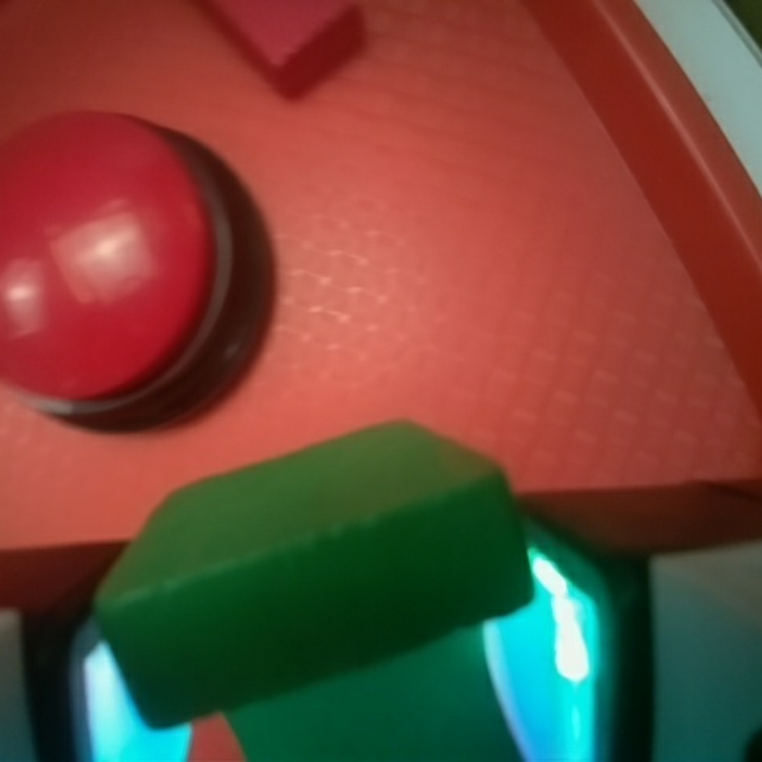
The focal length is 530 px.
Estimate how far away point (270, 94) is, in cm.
15.4
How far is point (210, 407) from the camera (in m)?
0.151
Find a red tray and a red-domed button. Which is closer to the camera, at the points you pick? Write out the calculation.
Red tray: at (537, 265), depth ~ 14.1 cm
Red-domed button: at (81, 242), depth ~ 11.3 cm
Compare the depths: 11.3 < 14.1
Closer to the camera: red-domed button
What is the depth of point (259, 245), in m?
0.149
